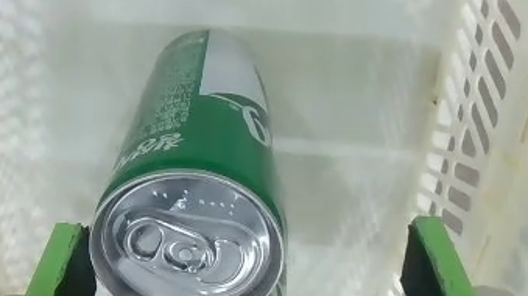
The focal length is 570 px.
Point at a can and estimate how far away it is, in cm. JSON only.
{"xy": [189, 220], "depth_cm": 14.3}
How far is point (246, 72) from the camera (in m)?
0.218
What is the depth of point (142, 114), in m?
0.186
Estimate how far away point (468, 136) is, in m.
0.218
